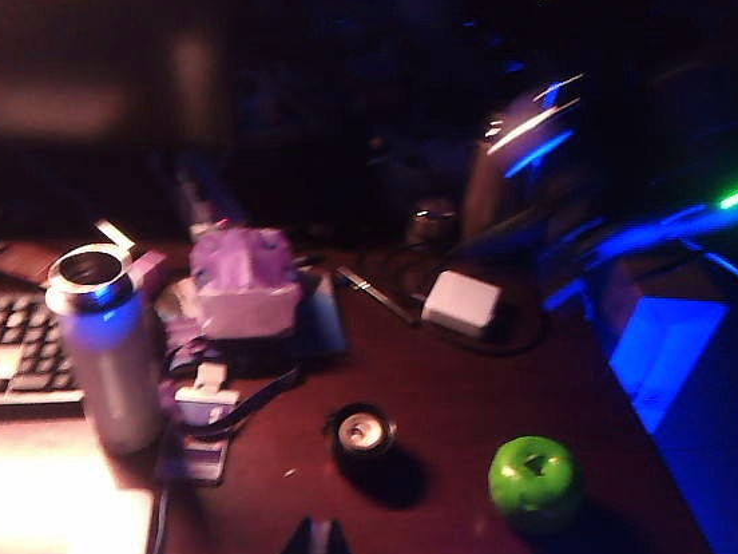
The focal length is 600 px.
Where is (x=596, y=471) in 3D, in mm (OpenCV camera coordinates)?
(227, 194, 601)

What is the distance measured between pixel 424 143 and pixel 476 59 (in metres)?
0.222

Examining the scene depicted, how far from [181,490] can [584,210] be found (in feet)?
1.384

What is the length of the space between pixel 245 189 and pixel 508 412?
0.515 m

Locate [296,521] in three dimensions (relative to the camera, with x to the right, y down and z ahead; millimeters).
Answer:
(-65, 217, 538)

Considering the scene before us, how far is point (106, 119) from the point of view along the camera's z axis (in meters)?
0.746

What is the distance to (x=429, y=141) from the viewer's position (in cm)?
95.0

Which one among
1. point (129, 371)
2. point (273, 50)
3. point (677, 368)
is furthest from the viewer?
point (273, 50)

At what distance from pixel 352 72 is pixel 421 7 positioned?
0.249 meters

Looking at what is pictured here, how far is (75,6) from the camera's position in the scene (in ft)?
2.181

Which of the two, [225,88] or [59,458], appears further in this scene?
[225,88]

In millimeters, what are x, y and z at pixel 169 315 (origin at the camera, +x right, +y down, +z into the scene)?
(-235, 45, 718)

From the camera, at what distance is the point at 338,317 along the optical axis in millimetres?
740

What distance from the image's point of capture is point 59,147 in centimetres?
77.2

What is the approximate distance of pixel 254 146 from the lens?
1011 mm

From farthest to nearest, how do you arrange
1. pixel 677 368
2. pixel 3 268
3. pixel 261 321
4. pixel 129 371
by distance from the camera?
pixel 677 368
pixel 3 268
pixel 261 321
pixel 129 371

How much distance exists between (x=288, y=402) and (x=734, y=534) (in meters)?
1.094

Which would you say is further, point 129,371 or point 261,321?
point 261,321

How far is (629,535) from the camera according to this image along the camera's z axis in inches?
21.59

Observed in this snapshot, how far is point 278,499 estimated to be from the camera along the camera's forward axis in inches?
21.73

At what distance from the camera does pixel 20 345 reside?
0.635m

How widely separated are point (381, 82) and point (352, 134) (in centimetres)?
17.9

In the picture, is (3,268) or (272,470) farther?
(3,268)
